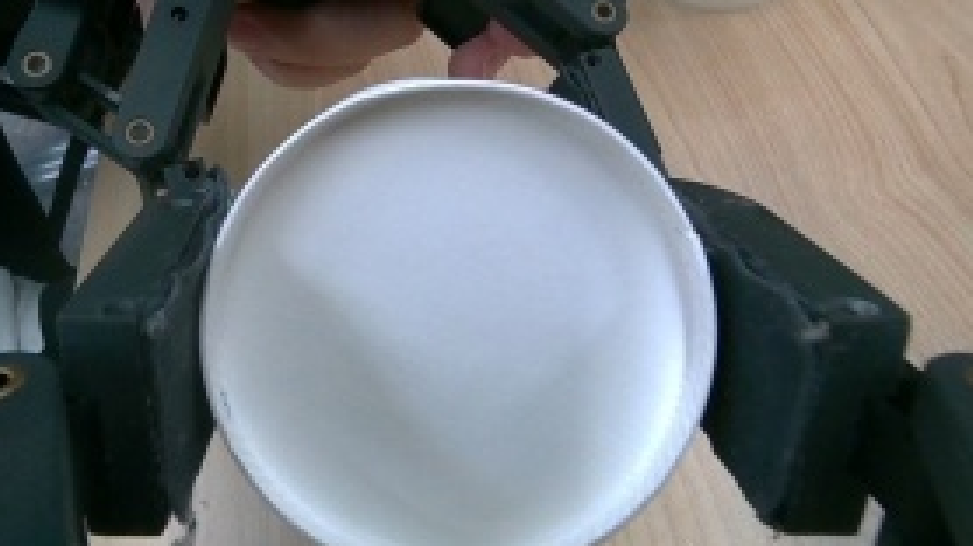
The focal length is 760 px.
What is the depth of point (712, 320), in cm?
7.6
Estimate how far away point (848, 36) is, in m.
0.295
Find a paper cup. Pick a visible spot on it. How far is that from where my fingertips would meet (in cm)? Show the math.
Where the fingertips would meet: at (444, 240), depth ≈ 11.2 cm
Paper cup: at (460, 327), depth ≈ 8.0 cm
Ahead = object depth - fingertip depth = 8.0 - 11.2 = -3.2 cm
Right of the fingertips ≈ -0.1 cm
Down from the fingertips ≈ 0.7 cm
Straight-line distance = sqrt(ahead^2 + right^2 + down^2) = sqrt((-3.2)^2 + (-0.1)^2 + 0.7^2) = 3.3 cm
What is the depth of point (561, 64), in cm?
14.8
